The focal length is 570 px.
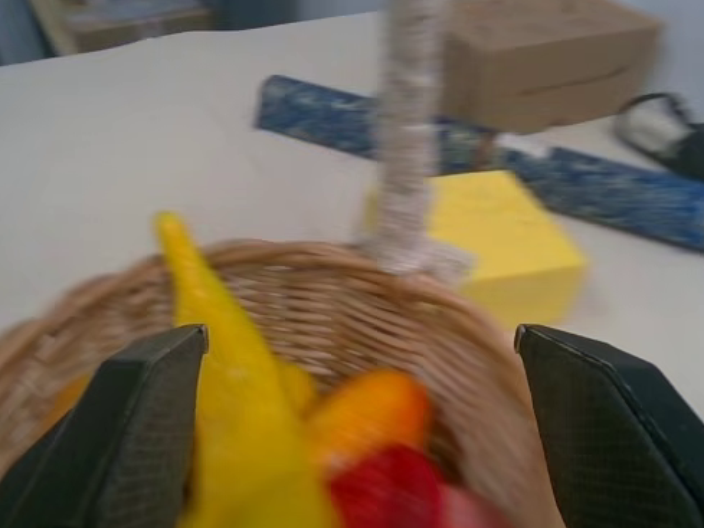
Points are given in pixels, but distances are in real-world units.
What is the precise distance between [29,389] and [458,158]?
0.372 meters

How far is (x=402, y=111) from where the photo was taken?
0.174m

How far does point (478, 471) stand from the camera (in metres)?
0.214

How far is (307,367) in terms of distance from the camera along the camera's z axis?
0.258 m

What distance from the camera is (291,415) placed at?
18.4 cm

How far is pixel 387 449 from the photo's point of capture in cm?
18.3

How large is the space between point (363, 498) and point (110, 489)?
0.414ft

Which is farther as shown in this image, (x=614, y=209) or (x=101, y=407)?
(x=614, y=209)

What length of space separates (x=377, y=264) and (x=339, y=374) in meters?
0.062

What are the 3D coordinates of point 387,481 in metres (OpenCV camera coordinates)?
(0.011, 0.068, 0.175)

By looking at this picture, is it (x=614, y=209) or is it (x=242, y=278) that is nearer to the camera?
(x=242, y=278)

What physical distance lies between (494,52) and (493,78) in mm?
21

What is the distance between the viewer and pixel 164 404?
7.8cm

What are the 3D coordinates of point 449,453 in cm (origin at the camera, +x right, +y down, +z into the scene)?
(3.9, 7.6, 22.7)

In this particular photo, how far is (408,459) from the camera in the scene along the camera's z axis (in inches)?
7.04

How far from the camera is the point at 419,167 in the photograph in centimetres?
18.9

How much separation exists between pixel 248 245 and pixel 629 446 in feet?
0.587

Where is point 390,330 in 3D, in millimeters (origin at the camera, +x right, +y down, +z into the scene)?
(16, 28, 238)

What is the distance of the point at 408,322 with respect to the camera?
234 millimetres

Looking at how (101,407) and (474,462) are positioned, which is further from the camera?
(474,462)

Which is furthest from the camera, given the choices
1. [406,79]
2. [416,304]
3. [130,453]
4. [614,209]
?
[614,209]

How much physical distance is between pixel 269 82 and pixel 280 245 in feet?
1.124

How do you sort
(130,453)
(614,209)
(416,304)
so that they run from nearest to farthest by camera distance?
(130,453)
(416,304)
(614,209)
